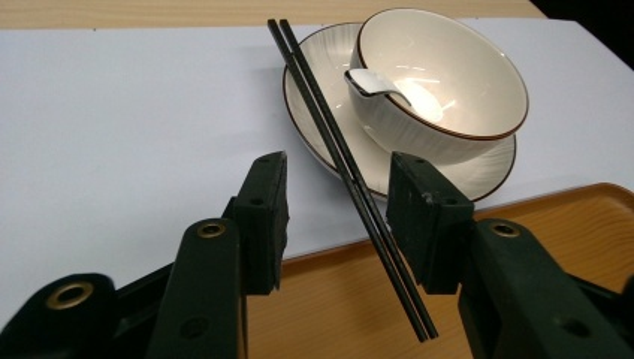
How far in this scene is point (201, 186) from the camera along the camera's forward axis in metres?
0.203

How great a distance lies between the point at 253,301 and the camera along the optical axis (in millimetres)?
168

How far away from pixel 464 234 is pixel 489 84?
18.6cm

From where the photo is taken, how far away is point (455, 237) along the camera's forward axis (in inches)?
3.14

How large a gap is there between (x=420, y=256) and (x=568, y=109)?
0.352 meters

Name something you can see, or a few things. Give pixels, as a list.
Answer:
- chopsticks (322,112)

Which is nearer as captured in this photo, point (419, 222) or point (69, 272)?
point (419, 222)

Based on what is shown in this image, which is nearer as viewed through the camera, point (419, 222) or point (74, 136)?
point (419, 222)

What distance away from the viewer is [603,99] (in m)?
0.359

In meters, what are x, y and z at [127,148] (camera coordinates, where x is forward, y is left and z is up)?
(0.202, 0.119, 0.019)

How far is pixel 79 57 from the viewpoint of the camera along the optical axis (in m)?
0.228

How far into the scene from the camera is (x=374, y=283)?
0.618ft

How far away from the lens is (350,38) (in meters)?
0.272

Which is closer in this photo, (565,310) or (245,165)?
(565,310)

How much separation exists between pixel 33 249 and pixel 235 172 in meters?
0.110

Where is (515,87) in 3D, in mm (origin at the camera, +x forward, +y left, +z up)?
(211, -130, 60)

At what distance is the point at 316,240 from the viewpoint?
20.2 cm

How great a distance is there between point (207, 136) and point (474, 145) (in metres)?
0.168
